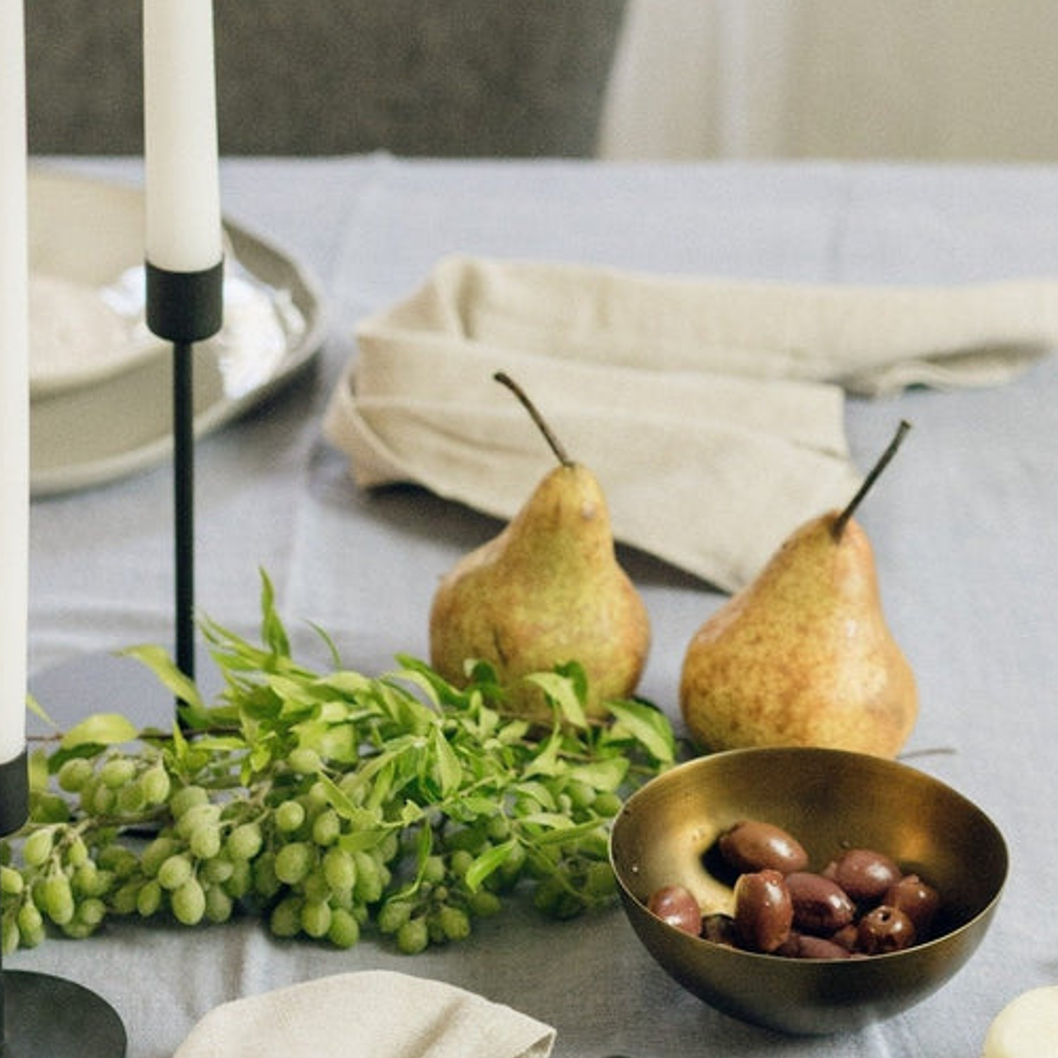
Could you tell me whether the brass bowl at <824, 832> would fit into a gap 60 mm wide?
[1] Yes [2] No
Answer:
[2] No
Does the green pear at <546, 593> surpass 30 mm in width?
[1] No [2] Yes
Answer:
[2] Yes
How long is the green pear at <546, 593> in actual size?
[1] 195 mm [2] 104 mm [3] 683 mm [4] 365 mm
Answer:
[2] 104 mm
